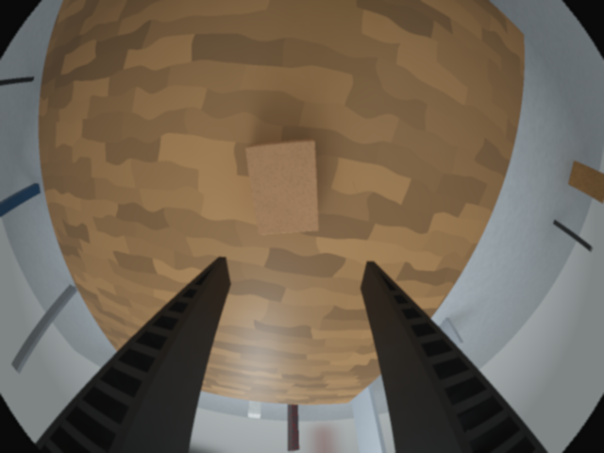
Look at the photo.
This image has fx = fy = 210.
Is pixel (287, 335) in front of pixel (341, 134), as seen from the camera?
No
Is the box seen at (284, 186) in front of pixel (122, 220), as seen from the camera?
Yes
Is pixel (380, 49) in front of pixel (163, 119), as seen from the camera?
Yes
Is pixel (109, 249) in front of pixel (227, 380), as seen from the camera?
Yes
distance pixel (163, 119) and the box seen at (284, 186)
5.5 inches
